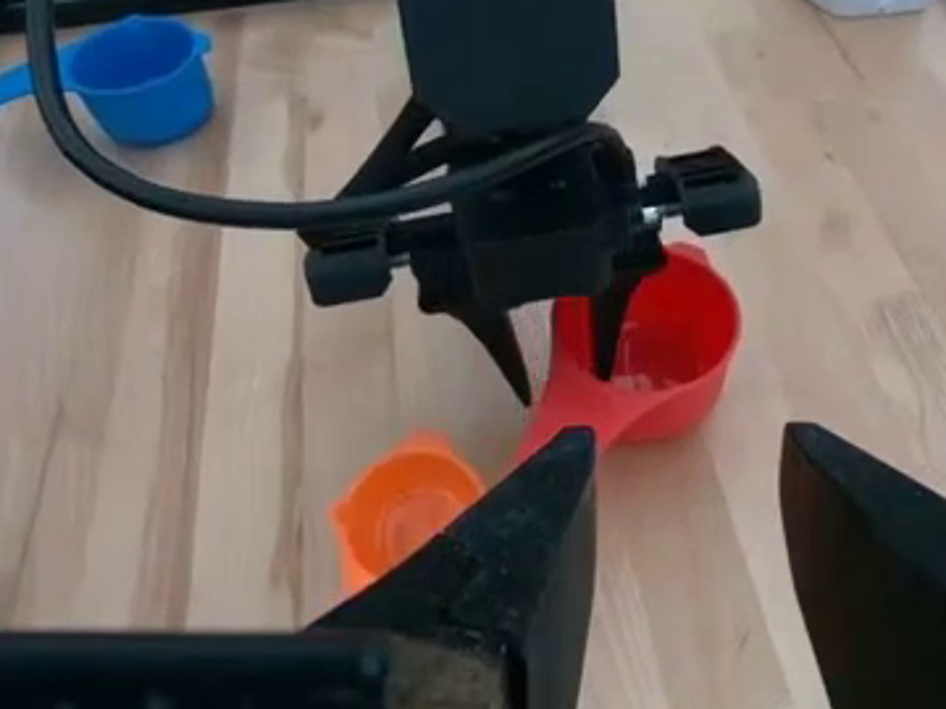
Query: Gripper shoves the orange cup at (416, 489) sideways, camera view: which way does it go, left or right?
Result: Left.
Query: If this photo were printed on thin paper and viewed through the back against a light, would the orange cup at (416, 489) appear to the right or left of the red cup at (647, 408)?
Result: Right.
